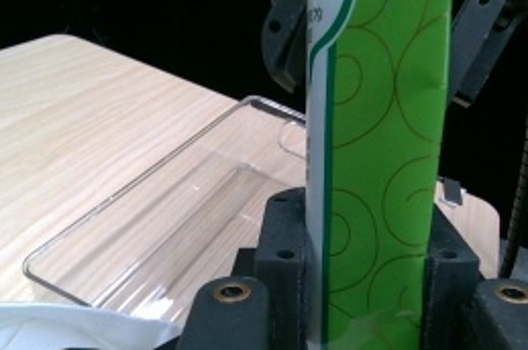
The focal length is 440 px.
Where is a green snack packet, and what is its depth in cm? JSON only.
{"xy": [380, 25], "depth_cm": 7.1}
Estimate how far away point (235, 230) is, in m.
0.38
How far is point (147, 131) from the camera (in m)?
0.46
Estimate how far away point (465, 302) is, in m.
0.08
